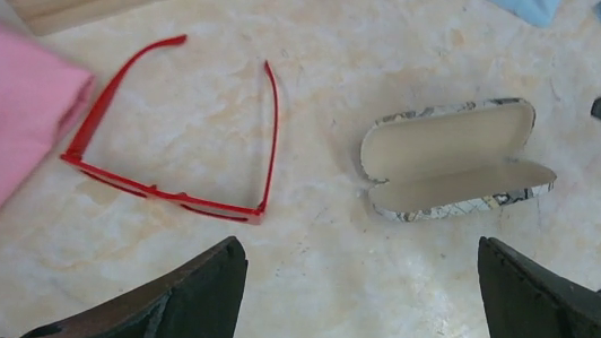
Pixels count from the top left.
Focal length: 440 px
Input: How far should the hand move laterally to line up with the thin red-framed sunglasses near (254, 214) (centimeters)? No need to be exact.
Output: left: 8 cm
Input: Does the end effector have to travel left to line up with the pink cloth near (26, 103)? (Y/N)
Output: Y
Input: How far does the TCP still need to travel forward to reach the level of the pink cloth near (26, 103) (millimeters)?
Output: 174 mm
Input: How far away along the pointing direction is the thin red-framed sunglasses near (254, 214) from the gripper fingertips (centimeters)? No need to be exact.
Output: 11 cm
